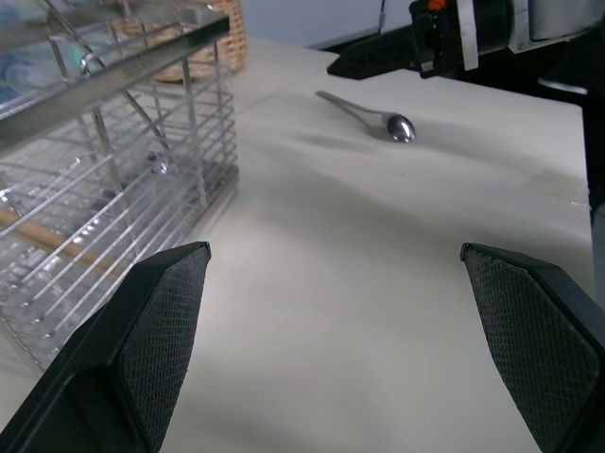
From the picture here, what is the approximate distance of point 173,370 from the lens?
0.076 metres

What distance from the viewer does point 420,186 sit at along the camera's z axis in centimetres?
35.3

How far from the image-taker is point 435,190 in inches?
13.72

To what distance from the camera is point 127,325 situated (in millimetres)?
61

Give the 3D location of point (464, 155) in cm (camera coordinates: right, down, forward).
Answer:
(17.8, -8.3, 40.8)

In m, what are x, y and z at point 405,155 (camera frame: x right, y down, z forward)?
(0.109, -0.080, 0.397)

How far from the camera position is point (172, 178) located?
0.238m

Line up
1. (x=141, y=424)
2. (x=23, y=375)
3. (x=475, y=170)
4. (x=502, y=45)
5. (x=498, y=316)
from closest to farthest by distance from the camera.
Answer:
1. (x=141, y=424)
2. (x=498, y=316)
3. (x=23, y=375)
4. (x=502, y=45)
5. (x=475, y=170)

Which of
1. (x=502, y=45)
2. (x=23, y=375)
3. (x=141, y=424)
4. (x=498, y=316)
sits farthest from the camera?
(x=502, y=45)

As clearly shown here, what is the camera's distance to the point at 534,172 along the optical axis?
1.277 feet

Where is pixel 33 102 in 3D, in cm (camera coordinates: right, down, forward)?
(-8.6, -4.1, 11.8)

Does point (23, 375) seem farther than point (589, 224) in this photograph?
No

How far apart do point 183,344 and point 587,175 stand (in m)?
0.461

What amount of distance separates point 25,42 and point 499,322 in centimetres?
24.2

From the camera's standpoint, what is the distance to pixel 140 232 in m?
0.214

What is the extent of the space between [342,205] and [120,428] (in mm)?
274

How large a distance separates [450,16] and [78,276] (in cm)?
28.2

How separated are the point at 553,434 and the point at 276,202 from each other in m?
0.271

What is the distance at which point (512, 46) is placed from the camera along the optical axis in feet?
0.829

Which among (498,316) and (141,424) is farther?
(498,316)

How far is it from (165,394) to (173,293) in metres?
0.019

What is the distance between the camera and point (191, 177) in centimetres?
26.0

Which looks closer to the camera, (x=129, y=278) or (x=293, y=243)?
(x=129, y=278)
